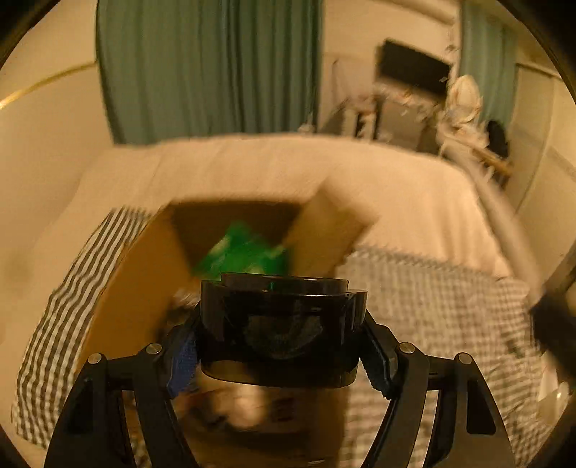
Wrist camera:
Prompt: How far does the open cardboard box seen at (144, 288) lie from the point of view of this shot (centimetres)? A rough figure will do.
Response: 23

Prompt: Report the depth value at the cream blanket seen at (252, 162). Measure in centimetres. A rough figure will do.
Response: 51

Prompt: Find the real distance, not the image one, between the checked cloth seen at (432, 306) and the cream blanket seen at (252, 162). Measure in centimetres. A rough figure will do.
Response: 50

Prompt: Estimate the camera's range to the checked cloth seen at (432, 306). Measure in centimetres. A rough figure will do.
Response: 31

